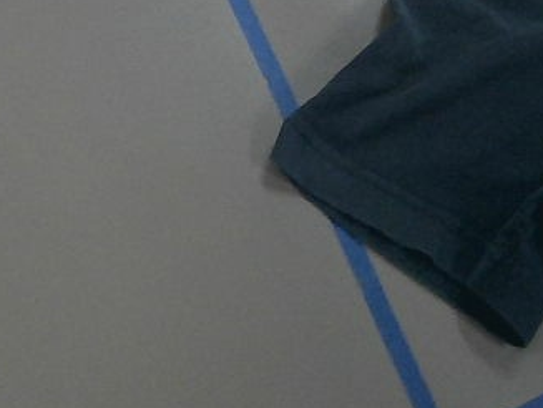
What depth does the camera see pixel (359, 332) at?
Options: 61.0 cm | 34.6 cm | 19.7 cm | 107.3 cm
34.6 cm
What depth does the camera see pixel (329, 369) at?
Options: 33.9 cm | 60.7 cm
33.9 cm
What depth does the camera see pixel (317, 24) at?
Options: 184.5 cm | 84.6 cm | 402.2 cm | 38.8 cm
38.8 cm
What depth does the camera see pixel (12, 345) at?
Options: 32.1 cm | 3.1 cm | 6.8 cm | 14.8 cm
32.1 cm
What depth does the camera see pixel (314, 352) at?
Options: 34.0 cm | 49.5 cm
34.0 cm
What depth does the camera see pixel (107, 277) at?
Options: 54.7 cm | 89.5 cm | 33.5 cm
33.5 cm
